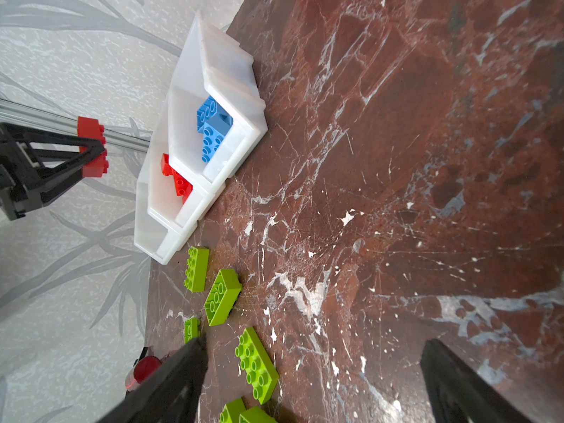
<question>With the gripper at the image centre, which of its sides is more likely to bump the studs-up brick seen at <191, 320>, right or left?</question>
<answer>Left.</answer>
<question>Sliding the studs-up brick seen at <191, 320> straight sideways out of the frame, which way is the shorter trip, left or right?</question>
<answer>Left.</answer>
